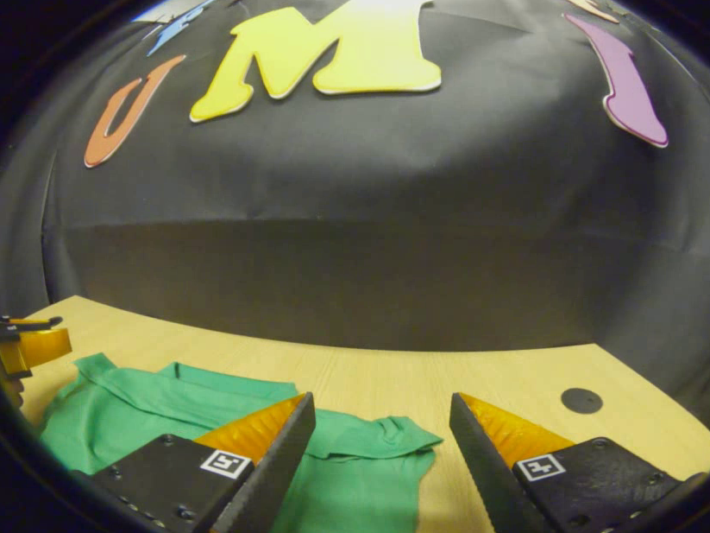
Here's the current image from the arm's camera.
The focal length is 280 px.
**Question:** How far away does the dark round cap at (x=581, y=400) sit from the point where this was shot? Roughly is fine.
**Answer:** 8 inches, roughly.

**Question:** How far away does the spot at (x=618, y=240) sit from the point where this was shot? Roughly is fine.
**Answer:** 9 inches, roughly.

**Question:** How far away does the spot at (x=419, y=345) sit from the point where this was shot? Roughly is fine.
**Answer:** 13 inches, roughly.

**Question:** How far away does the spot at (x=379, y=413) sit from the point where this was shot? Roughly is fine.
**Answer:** 9 inches, roughly.

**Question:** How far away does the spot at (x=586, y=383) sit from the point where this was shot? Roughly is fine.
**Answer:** 9 inches, roughly.

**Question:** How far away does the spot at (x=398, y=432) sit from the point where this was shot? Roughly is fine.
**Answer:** 7 inches, roughly.

